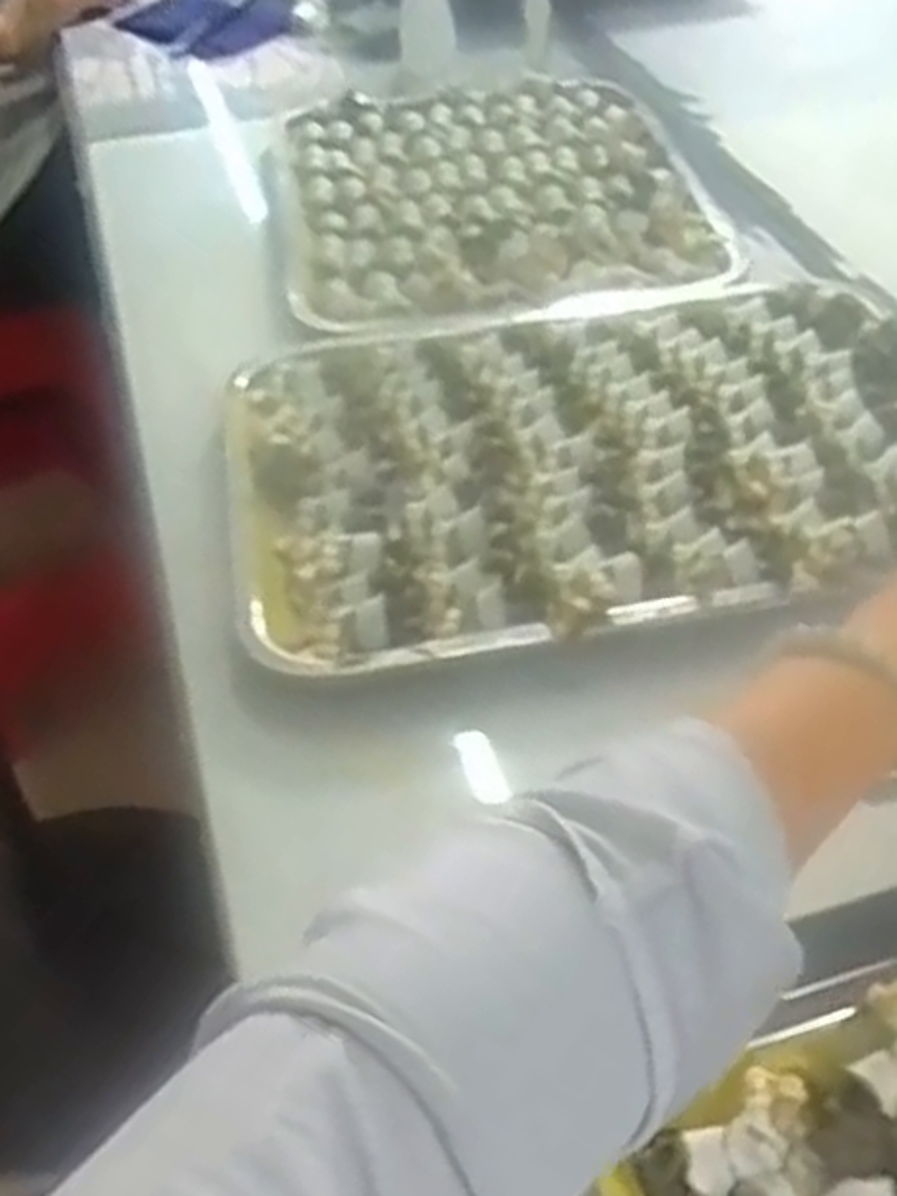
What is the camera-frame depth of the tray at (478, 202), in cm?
88.9
